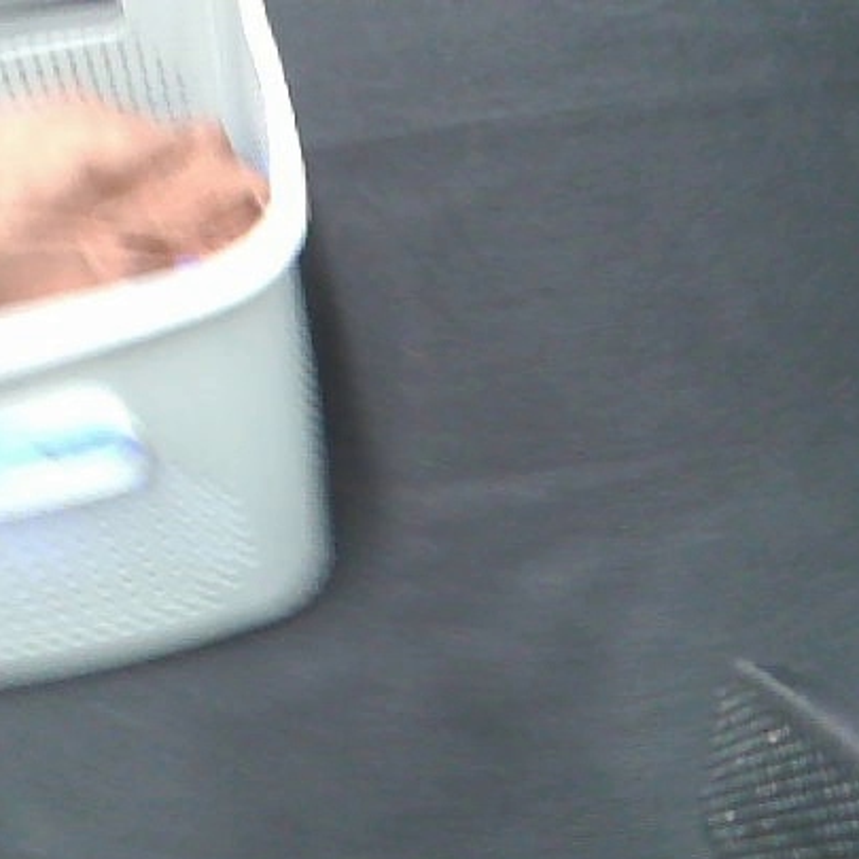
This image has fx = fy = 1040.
1. In a horizontally flipped, selfie-style version of this photo, is the towel at (58, 196) on the right or left?
right
2. To lose sight of the towel at (58, 196) as quickly as possible by panning, which way should the camera go, right or left?
right
3. Moving the basket at (179, 499) which way, right or left, would make it more off-centre in the picture?
left
